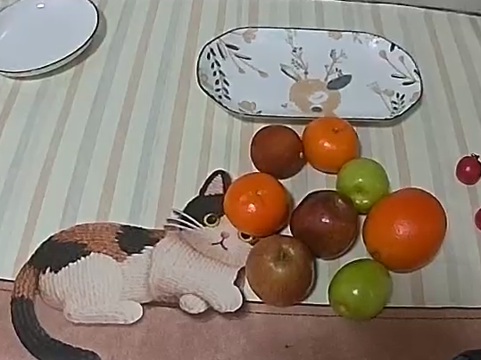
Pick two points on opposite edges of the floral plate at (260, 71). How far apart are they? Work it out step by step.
Real size ≈ 27.8 cm
Edges: (197, 70), (420, 77)
Size in pixels = √((420 - 197)² + (77 - 70)²) = 223 px
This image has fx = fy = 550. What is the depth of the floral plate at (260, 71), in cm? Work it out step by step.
Depth = focal length · real size / size in pixels = 550 · 27.8 / 223 = 68.6 cm
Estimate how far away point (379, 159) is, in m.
0.602
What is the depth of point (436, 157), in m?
0.602
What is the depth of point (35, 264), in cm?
53.7
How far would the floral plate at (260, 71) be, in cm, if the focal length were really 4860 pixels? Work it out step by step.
Depth = focal length · real size / size in pixels = 4860 · 27.8 / 223 = 605.9 cm
